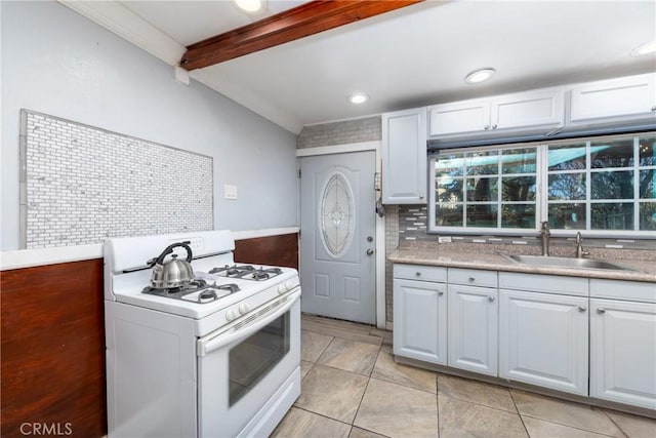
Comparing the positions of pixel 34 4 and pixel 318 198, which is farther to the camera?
pixel 318 198

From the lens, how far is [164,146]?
1.61 meters

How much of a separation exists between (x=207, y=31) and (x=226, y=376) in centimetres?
190

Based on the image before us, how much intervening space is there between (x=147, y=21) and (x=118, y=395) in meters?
2.02

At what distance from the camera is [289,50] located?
1.68 m

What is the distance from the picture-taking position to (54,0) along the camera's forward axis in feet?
3.75

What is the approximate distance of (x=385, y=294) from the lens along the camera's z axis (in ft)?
9.03

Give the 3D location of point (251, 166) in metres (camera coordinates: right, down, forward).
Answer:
(-0.72, -0.50, 2.38)

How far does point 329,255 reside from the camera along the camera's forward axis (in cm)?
304

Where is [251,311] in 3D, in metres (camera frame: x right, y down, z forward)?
(-0.38, 0.46, 1.26)

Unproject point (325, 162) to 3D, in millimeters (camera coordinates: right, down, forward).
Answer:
(-31, -679, 3020)

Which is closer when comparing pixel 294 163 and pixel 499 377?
pixel 499 377

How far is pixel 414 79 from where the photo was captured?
203cm

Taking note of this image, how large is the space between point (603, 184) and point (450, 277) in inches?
61.7

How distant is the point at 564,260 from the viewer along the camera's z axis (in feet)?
6.83

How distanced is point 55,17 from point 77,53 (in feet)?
0.46

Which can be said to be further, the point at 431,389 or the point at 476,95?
the point at 476,95

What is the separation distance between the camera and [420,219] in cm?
260

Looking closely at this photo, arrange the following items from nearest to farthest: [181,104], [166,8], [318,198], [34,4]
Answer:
[34,4] < [166,8] < [181,104] < [318,198]

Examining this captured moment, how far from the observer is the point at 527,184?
2.30 m

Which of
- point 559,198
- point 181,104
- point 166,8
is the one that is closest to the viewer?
point 166,8

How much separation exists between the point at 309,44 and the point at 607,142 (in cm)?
253

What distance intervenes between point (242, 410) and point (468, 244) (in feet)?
7.35
